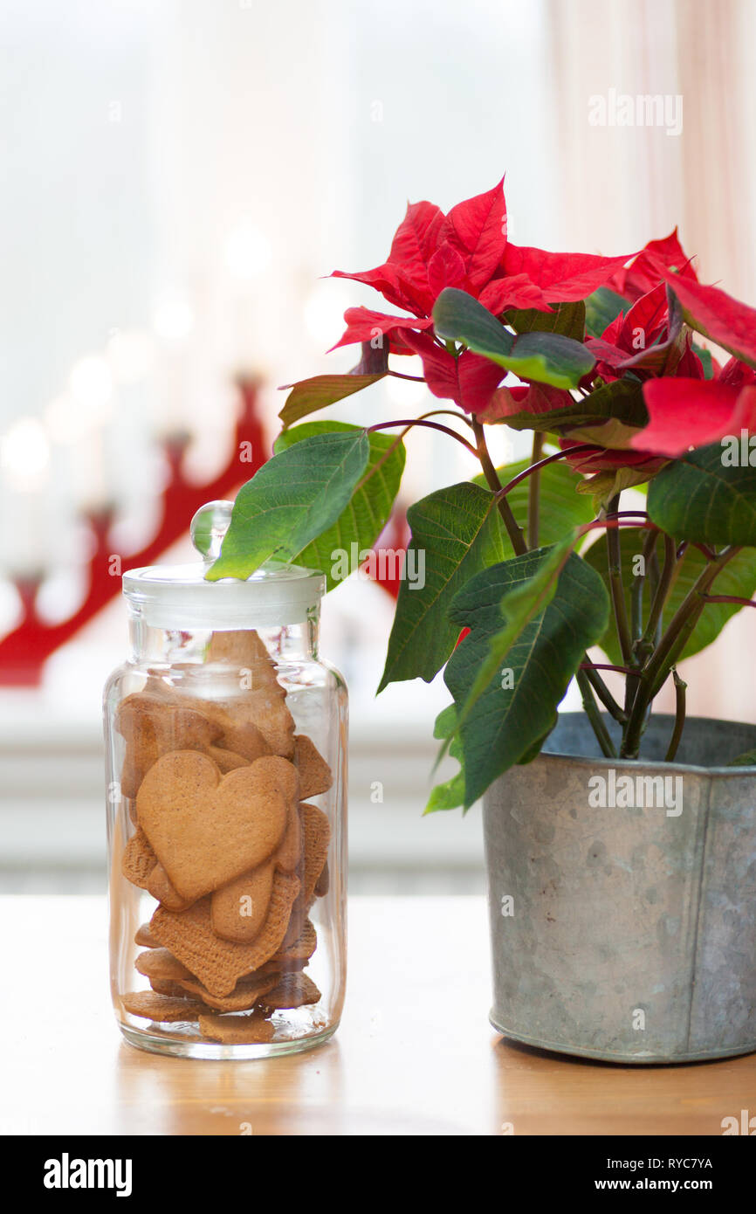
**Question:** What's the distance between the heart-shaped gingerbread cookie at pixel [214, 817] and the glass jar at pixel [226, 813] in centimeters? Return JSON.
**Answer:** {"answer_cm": 0.5}

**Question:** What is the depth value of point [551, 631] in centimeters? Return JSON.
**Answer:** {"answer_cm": 62.8}

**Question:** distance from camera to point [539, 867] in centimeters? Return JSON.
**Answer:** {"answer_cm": 68.0}

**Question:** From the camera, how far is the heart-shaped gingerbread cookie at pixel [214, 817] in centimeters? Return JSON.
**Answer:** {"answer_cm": 66.5}

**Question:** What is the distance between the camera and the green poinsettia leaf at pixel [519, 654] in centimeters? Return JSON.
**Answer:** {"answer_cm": 62.7}

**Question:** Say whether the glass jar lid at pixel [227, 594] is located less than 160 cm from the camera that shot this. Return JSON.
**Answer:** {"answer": true}

